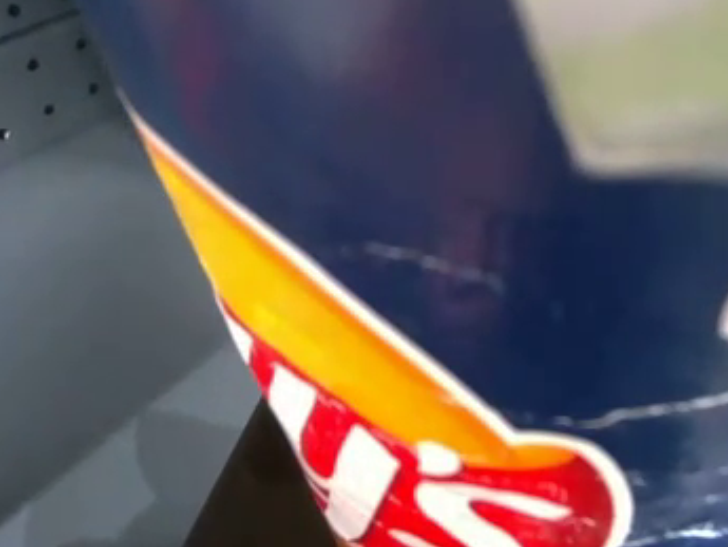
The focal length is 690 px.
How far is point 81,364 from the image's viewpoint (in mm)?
265

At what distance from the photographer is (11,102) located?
1.092ft

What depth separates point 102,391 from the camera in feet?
0.847

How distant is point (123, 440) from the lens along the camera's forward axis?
0.807 ft

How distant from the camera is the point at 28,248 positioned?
303 mm

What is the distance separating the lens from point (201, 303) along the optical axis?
29.0 cm

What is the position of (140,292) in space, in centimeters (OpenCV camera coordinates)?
(-9.0, 0.8, 29.0)

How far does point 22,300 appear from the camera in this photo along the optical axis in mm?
283

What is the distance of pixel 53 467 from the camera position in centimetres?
23.7

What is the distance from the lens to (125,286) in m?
0.292

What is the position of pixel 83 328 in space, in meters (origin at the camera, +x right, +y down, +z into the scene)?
(-0.107, 0.022, 0.276)

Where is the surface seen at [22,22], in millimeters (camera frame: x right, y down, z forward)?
(-147, -109, 320)
